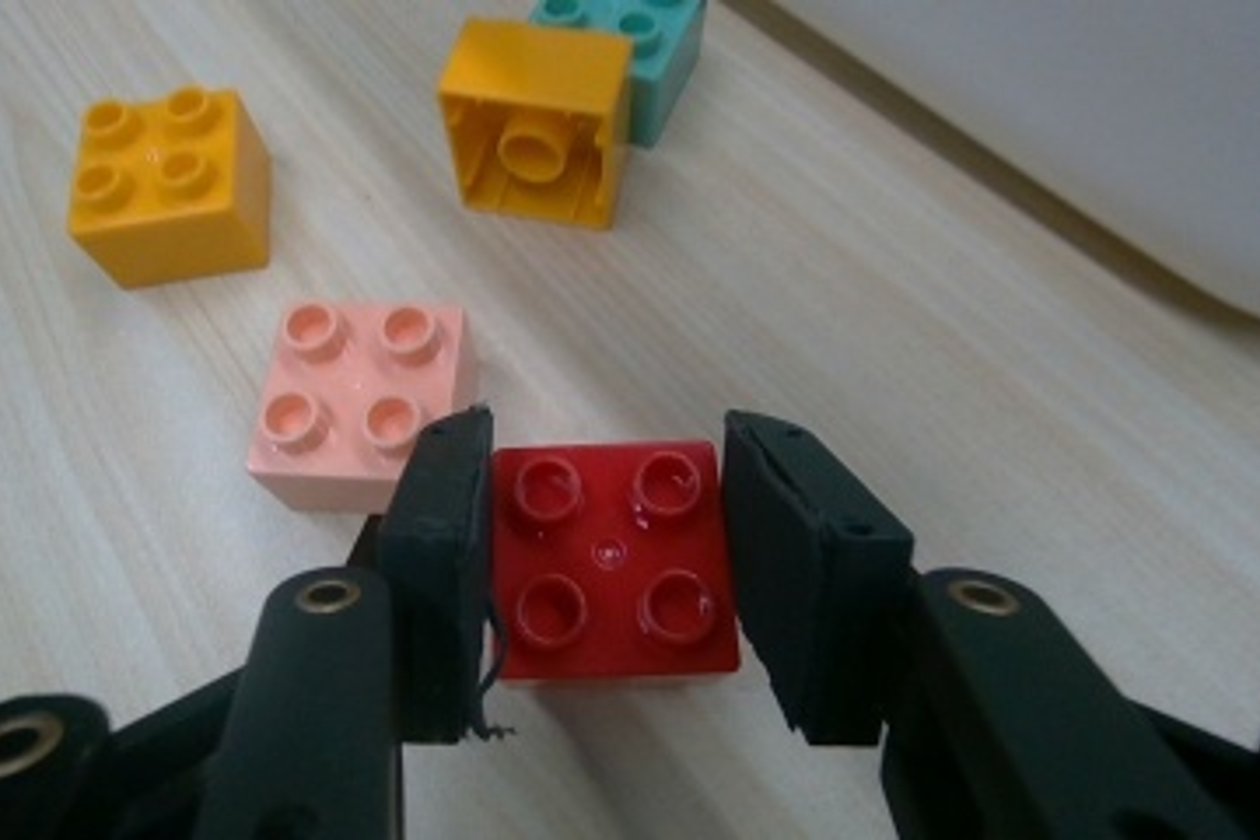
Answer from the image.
distance from camera to the orange brick at [169, 187] (millimetres): 138
true distance the pink brick at [355, 400] to the orange brick at [169, 187] (millimetres): 58
required jaw opening for the orange brick at [169, 187] (millimetres): 37
the red brick at [607, 565] camera distance (millimetres): 96
estimated depth of the pink brick at [355, 400] (millimetres): 121
